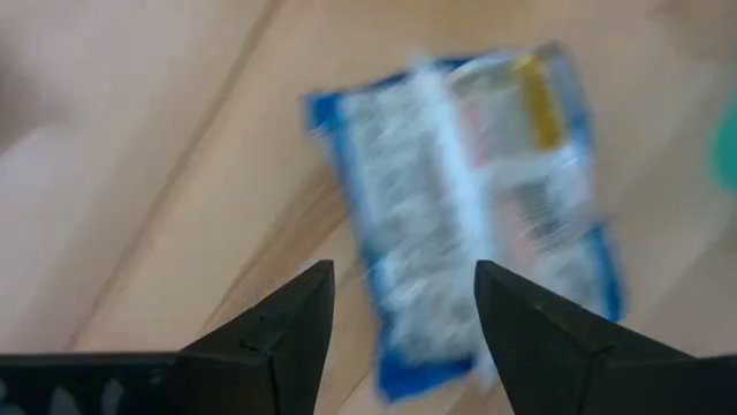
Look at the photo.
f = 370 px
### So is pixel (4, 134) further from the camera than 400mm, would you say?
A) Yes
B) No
B) No

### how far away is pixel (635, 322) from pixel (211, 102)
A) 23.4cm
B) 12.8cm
A) 23.4cm

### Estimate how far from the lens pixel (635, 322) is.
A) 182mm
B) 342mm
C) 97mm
A) 182mm

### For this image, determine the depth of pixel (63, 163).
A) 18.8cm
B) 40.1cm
A) 18.8cm

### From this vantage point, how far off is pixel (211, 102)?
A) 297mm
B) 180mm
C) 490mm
B) 180mm

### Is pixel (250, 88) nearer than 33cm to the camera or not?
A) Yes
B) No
A) Yes

